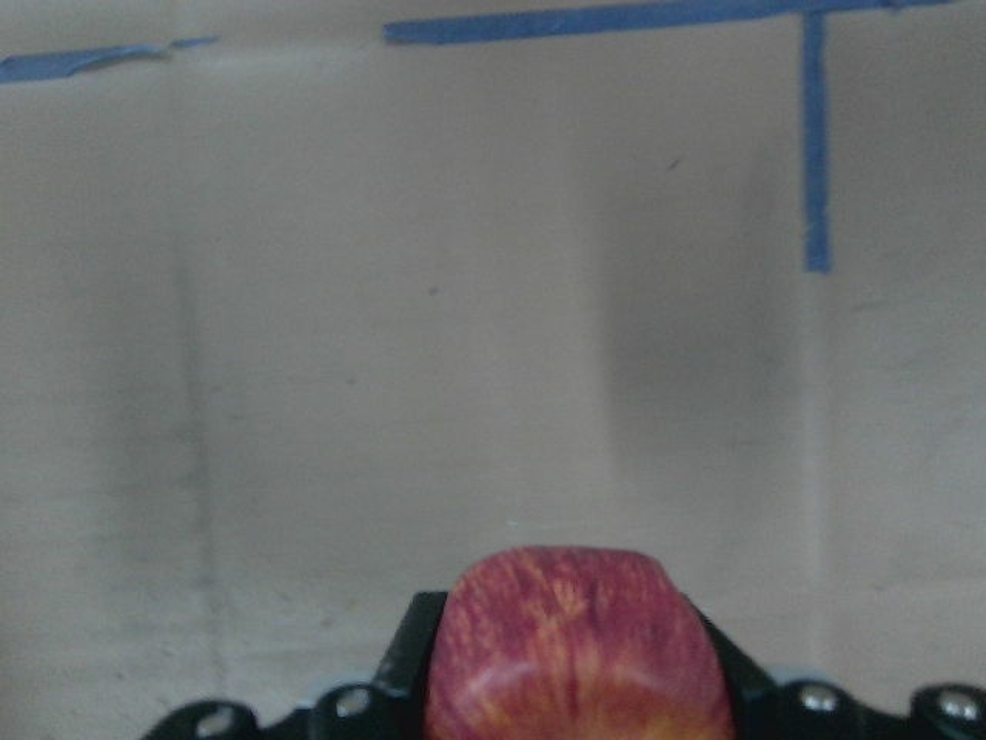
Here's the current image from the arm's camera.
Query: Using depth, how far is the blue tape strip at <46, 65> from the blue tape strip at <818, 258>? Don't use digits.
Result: thirty-one centimetres
